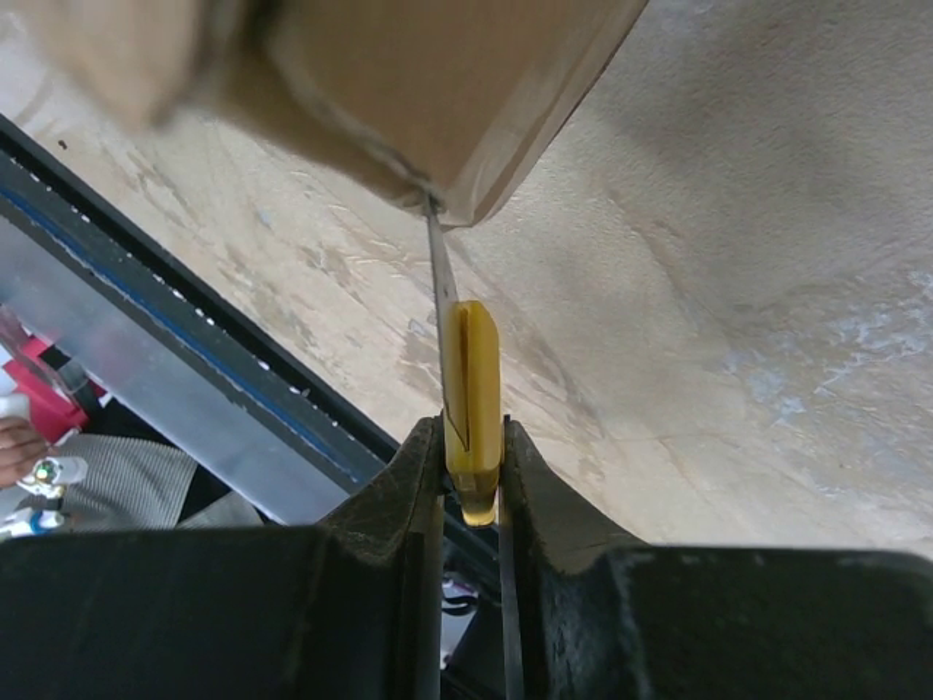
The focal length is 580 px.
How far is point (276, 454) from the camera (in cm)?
51.0
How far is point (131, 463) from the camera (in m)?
0.95
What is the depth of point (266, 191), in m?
0.21
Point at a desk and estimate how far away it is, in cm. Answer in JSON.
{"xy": [758, 293], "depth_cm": 13.2}
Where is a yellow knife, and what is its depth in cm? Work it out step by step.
Pixel: (468, 384)
Edges: (442, 370), (499, 366)
Apparent size = sqrt((499 - 442)**2 + (370 - 366)**2) = 57 px
Actual size ~ 1.1 cm
Depth = focal length * actual size / apparent size = 580 * 1.1 / 57 = 11.2 cm
